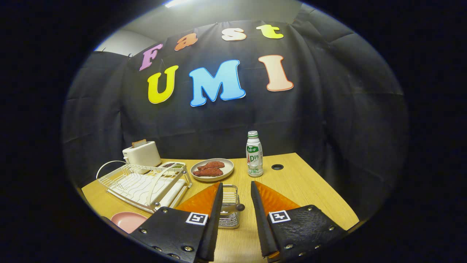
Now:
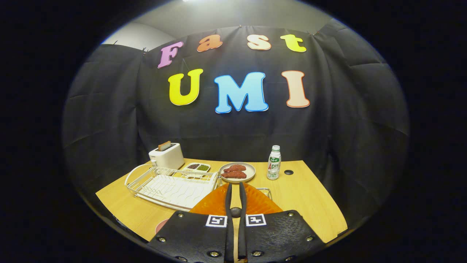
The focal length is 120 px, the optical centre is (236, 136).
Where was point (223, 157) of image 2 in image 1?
[202, 155]
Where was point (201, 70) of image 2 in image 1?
[176, 66]
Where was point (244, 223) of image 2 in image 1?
on the gripper
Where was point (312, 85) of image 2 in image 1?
[294, 67]
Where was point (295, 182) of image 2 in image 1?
[286, 178]
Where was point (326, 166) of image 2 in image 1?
[326, 158]
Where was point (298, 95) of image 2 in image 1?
[279, 78]
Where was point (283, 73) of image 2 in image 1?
[260, 59]
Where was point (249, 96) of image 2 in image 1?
[224, 85]
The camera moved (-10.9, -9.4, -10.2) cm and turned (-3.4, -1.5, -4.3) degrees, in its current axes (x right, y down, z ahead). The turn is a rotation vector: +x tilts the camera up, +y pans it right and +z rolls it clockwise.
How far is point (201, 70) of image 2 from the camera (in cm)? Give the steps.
Same point in image 1: (176, 66)
Lens distortion: too large to triangulate
Depth ≈ 71.8 cm
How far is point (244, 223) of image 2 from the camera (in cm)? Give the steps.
Same point in image 1: it moves with the camera, so can't triangulate
Depth ≈ 5.9 cm
